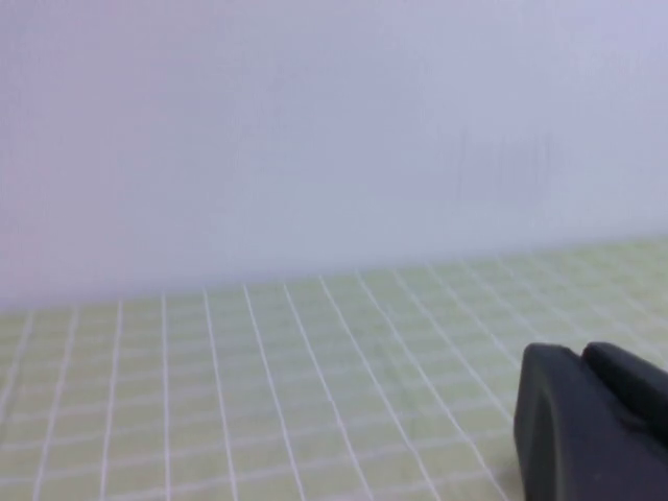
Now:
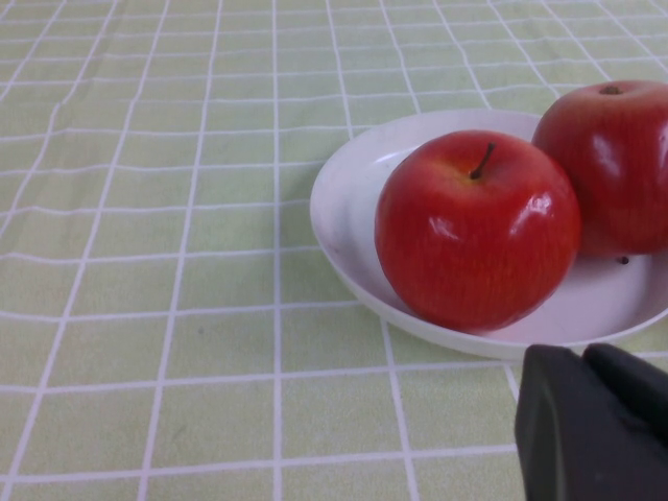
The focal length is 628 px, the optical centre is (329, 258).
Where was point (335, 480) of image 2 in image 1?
out of view
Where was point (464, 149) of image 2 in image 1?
out of view
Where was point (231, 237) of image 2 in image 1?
out of view
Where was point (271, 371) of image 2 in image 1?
out of view
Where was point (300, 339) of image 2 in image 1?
out of view
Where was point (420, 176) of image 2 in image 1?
out of view
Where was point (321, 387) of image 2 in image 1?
out of view
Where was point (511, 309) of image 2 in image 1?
out of view
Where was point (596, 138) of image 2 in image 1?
out of view
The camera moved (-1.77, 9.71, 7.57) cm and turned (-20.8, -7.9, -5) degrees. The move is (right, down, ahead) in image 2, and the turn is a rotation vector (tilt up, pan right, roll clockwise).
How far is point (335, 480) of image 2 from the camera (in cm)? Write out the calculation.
In image 1: out of view, so can't triangulate
Depth ≈ 23.3 cm
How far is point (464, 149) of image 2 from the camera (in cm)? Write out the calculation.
In image 1: out of view, so can't triangulate
Depth ≈ 26.4 cm
